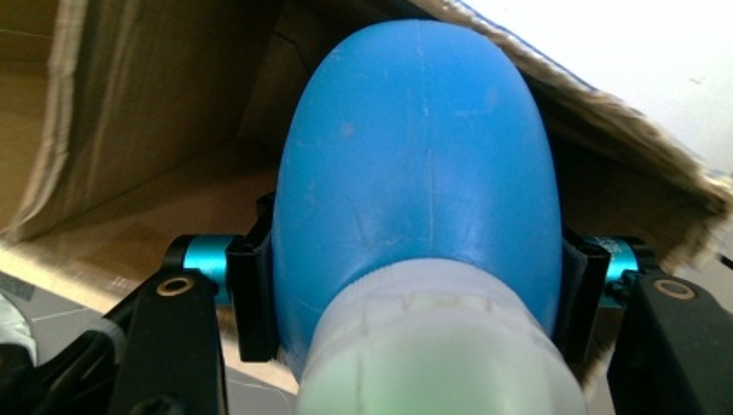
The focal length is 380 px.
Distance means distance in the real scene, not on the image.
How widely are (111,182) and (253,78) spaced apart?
125 millimetres

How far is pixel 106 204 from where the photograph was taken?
12.1cm

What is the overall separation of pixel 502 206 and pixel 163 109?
0.397 feet

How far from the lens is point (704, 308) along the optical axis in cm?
6.6

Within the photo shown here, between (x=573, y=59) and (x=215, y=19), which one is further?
(x=573, y=59)

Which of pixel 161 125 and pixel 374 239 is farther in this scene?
pixel 161 125

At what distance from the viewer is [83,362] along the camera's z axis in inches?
2.38

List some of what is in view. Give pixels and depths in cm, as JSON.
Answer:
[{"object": "blue plastic bottle", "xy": [414, 163], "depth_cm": 7.3}]

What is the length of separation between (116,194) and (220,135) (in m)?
0.088

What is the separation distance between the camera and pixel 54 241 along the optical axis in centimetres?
10.0

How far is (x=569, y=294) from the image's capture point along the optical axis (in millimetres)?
84

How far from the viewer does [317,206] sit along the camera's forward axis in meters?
0.076

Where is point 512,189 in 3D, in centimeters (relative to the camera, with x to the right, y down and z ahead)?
(2.9, -0.4, 7.5)

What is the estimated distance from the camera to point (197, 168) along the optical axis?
0.174 meters

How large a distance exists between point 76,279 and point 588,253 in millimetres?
125

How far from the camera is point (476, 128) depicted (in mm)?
75

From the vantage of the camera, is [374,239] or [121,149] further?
[121,149]

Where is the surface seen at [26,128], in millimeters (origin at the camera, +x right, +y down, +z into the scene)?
(-125, -29, 137)
